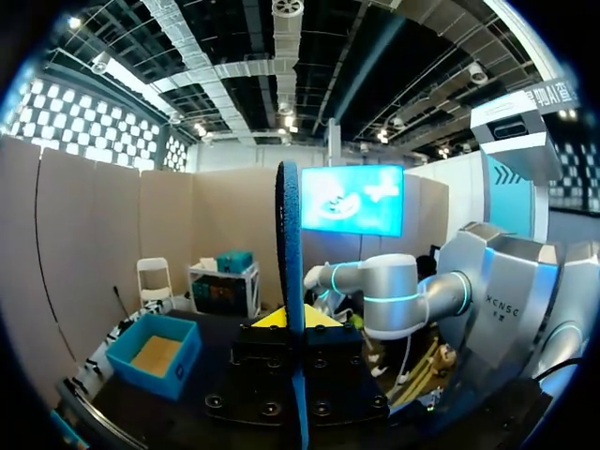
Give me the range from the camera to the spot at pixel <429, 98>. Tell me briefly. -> It's roughly 350 centimeters from the lens.
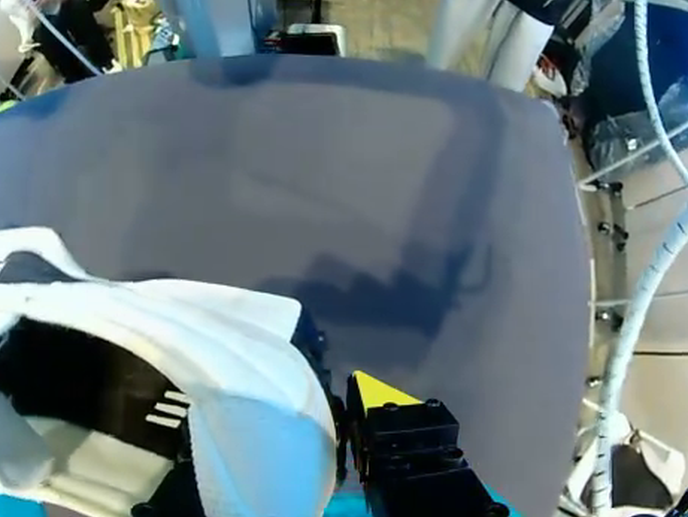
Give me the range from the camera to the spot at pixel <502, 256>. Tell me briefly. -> It's roughly 42 centimeters from the lens.
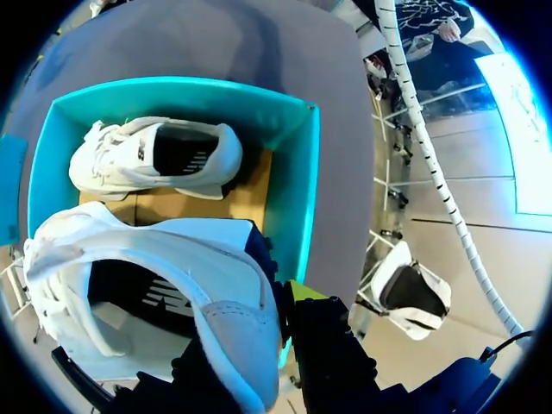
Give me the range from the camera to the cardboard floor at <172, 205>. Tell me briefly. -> It's roughly 25 centimeters from the lens.
